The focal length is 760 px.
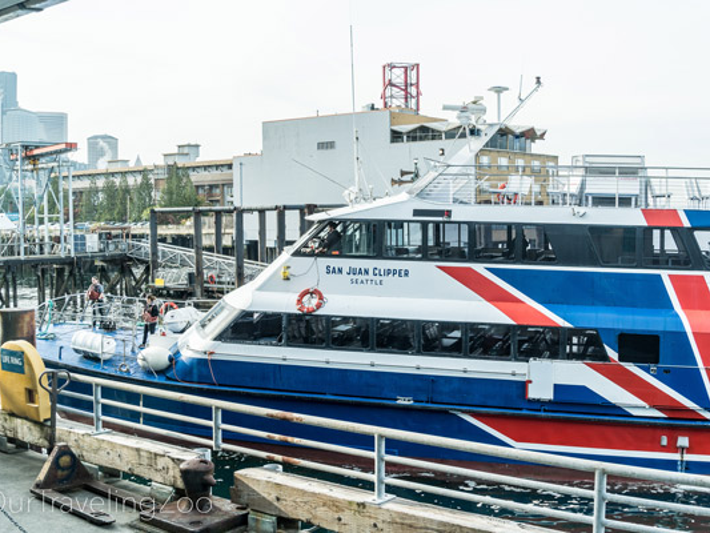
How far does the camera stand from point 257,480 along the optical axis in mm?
7073

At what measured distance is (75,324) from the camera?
19322 mm

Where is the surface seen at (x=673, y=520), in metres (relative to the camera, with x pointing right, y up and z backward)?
(5.04, -4.02, -12.11)

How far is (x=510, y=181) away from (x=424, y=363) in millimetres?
3830

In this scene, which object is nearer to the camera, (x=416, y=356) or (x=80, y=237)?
(x=416, y=356)

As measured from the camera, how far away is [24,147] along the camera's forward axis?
147 ft

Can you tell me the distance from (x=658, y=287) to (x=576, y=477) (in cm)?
354

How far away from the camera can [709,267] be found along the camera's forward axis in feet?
42.4

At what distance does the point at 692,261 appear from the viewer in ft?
42.4

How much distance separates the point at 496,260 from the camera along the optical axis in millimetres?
13408

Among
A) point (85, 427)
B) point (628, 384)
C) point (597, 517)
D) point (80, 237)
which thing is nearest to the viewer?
point (597, 517)

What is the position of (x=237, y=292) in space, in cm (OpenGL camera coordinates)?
(-228, -51, -1489)

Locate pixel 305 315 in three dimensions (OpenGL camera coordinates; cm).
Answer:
(-89, -87, -1373)

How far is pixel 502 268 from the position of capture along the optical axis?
13.3 metres

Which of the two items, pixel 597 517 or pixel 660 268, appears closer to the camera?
pixel 597 517

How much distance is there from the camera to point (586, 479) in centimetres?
1296

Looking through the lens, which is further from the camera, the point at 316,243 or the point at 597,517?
the point at 316,243

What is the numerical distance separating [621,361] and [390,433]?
7.51m

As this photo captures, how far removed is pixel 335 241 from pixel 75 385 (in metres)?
6.36

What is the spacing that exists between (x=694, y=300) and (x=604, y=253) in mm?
1648

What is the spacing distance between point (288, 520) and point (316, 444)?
31.4 inches

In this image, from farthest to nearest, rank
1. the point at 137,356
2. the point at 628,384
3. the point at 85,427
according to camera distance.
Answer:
the point at 137,356
the point at 628,384
the point at 85,427

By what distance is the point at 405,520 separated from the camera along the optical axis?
6.34 m
